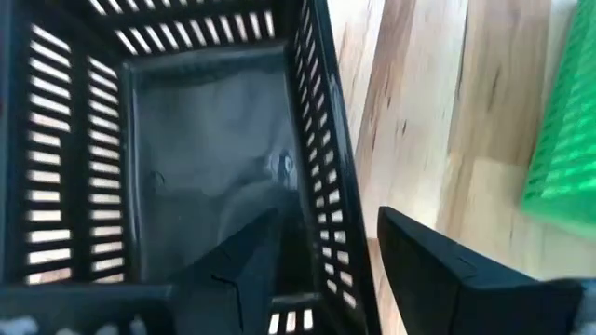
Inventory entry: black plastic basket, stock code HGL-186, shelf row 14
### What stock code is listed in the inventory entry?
HGL-186

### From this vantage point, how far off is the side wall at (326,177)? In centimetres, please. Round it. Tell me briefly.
Close to 12 centimeters.

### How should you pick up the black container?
Grip its rim firmly and lift gently.

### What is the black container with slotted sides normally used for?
It is normally used for holding and carrying loose items.

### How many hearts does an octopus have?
An octopus has three hearts.

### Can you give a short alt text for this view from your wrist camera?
Gripper over a black plastic basket on a wooden surface

